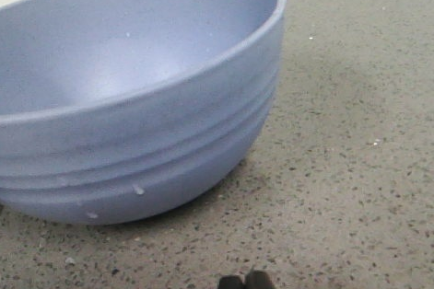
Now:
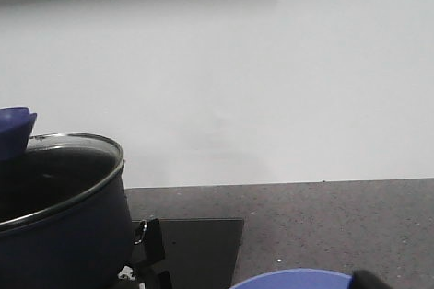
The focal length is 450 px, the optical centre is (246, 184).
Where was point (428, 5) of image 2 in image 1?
out of view
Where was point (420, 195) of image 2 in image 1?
out of view
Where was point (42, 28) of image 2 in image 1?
out of view
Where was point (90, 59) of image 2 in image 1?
out of view
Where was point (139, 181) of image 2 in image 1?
out of view
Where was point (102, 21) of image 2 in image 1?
out of view
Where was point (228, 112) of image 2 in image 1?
out of view
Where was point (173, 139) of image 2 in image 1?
out of view
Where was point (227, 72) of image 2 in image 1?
out of view
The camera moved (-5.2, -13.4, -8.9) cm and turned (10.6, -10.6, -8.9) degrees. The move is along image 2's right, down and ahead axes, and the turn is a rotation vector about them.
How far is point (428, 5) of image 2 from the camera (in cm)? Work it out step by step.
In image 1: out of view, so can't triangulate
Depth ≈ 52.0 cm
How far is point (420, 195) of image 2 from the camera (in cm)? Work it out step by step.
In image 1: out of view, so can't triangulate
Depth ≈ 57.4 cm
